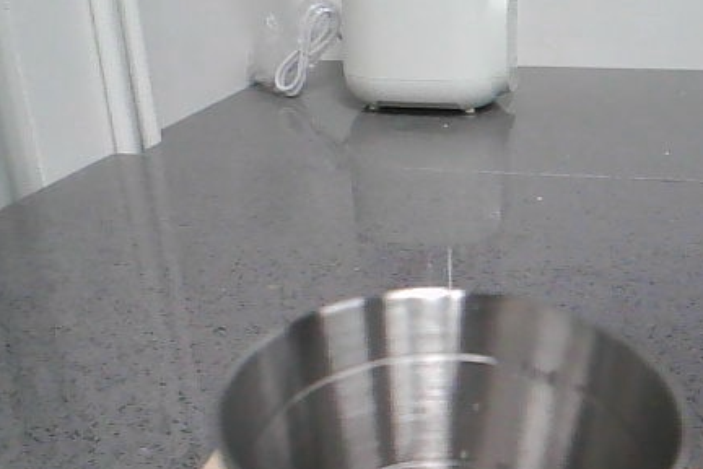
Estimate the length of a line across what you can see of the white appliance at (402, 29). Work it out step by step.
Physical size ≈ 20.9 cm
Edges: (340, 29), (515, 29)
Size in the image = 515 - 340 = 175 px
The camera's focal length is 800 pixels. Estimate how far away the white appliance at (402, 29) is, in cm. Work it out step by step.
Depth = focal length · physical size / size in the image = 800 · 20.9 / 175 = 95.5 cm
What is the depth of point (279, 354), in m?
0.10
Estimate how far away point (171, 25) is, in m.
0.91
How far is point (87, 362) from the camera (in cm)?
44.0
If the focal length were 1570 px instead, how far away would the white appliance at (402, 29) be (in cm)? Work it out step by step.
Depth = focal length · physical size / size in the image = 1570 · 20.9 / 175 = 187.5 cm
